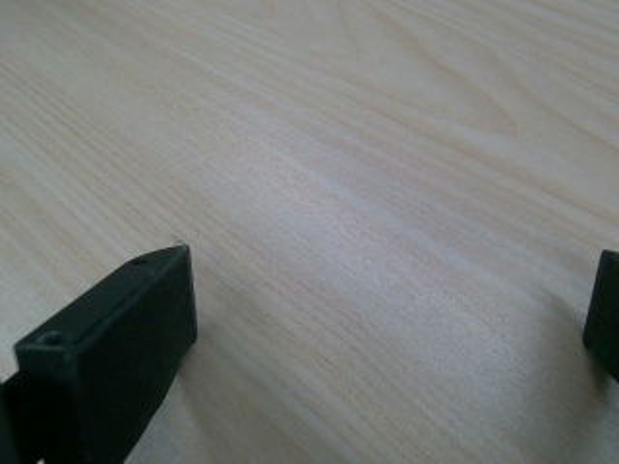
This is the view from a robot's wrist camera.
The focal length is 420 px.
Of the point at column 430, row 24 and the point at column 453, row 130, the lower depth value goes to the point at column 453, row 130.
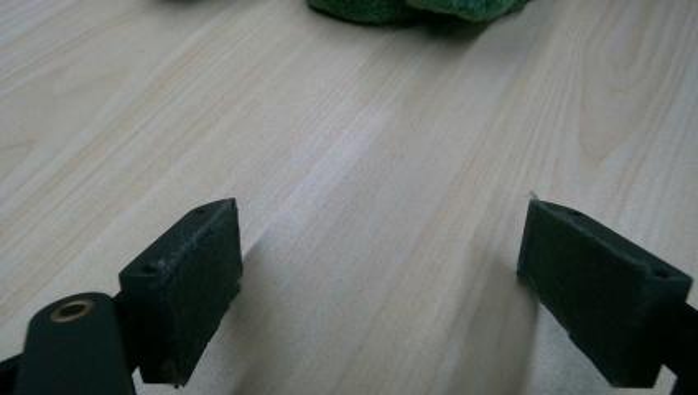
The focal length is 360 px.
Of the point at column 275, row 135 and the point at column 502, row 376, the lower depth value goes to the point at column 502, row 376.
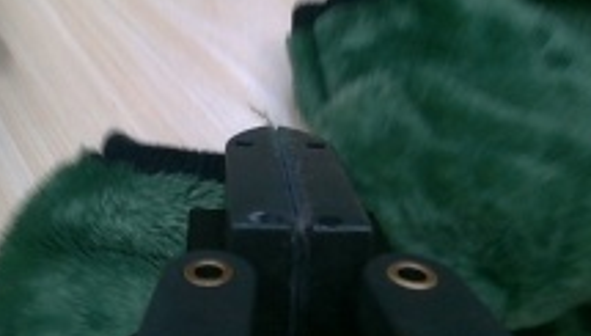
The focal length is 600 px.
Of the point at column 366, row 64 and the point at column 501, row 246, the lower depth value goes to the point at column 501, row 246.
